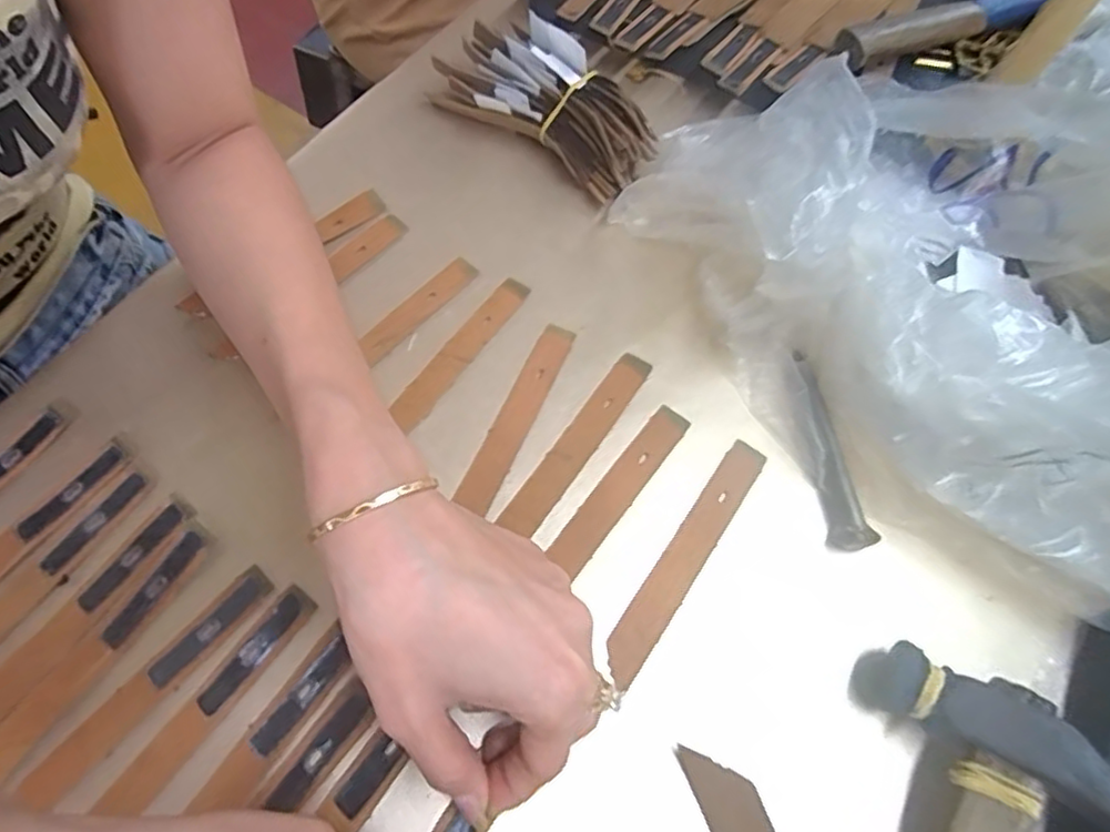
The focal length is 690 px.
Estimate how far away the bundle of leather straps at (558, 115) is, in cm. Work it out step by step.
Edges: (435, 59), (635, 180)
Real size ≈ 13.9 cm
Size in the image = √((635 − 435)² + (180 − 59)²) = 234 px
Depth = focal length × real size / size in the image = 690 × 13.9 / 234 = 41.0 cm
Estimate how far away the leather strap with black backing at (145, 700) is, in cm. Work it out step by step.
Edges: (29, 800), (266, 576)
Real size ≈ 13.1 cm
Size in the image = √((266 − 29)² + (800 − 576)²) = 326 px
Depth = focal length × real size / size in the image = 690 × 13.1 / 326 = 27.7 cm
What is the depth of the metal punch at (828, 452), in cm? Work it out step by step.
Edges: (793, 352), (872, 545)
Real size ≈ 9.7 cm
Size in the image = √((872 − 793)² + (545 − 352)²) = 209 px
Depth = focal length × real size / size in the image = 690 × 9.7 / 209 = 32.0 cm
